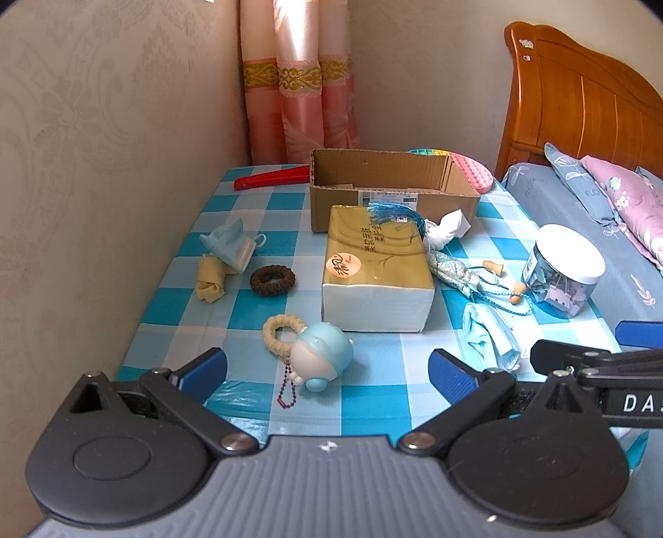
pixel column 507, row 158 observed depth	101.0 cm
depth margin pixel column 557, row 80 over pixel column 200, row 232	36.2 cm
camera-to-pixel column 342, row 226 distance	31.0 cm
